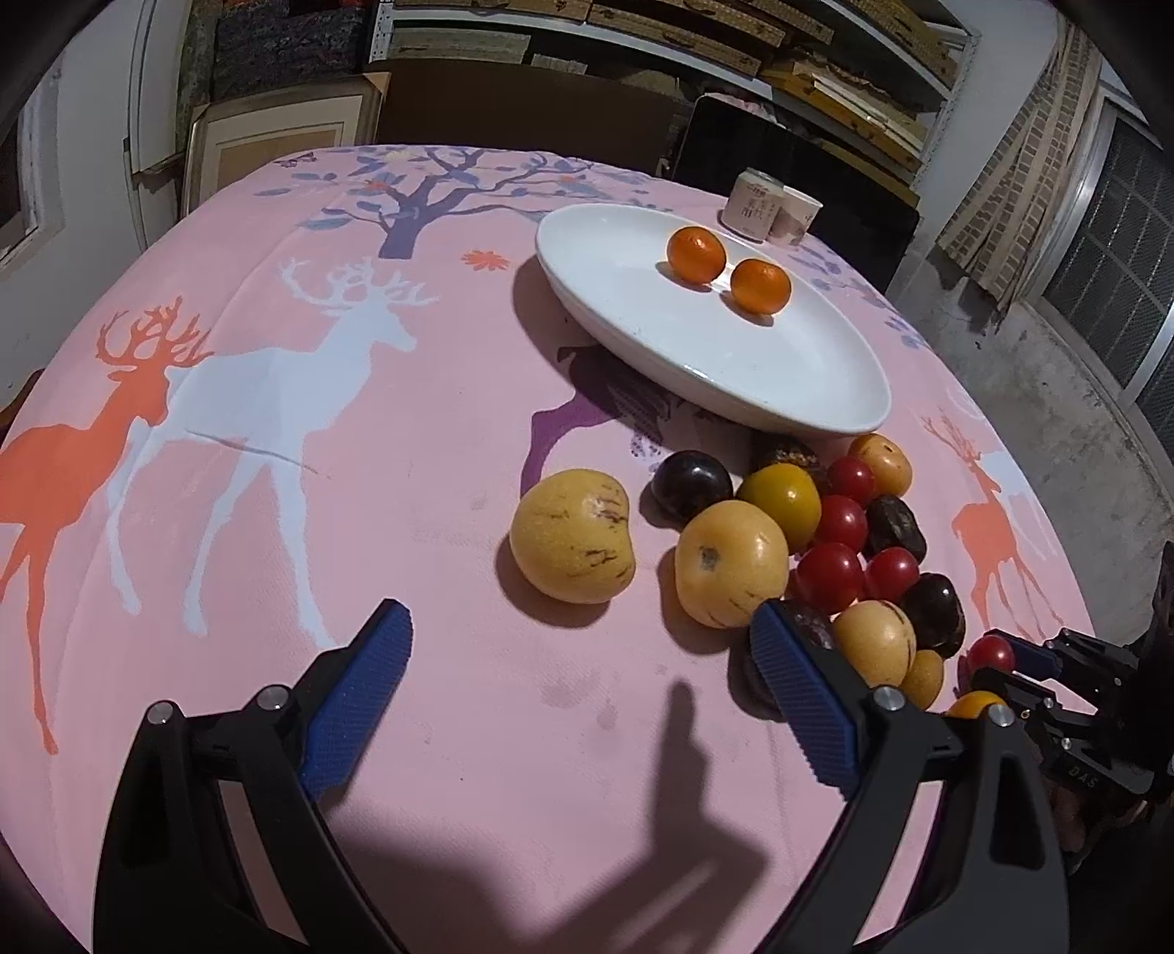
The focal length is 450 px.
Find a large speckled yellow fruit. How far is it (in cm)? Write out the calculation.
Location: (574, 534)
Endpoints: (563, 470), (578, 605)
Apparent span = √((578 - 563)² + (605 - 470)²) = 136 px
Actual span ≈ 4.0 cm
Depth = focal length · actual span / apparent span = 450 · 4.0 / 136 = 13.2 cm
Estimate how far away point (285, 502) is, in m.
0.135
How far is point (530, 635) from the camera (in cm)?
13.5
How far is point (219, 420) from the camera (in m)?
0.144
